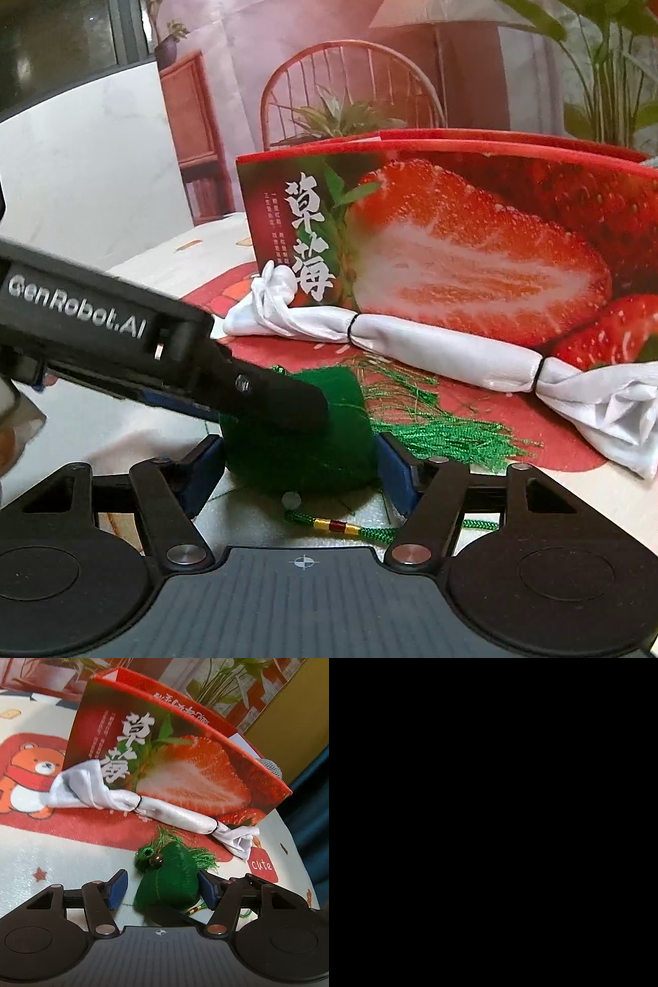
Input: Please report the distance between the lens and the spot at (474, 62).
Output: about 48.7 cm
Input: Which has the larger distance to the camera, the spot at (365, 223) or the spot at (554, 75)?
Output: the spot at (554, 75)
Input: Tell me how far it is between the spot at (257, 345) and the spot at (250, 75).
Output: about 74.2 cm
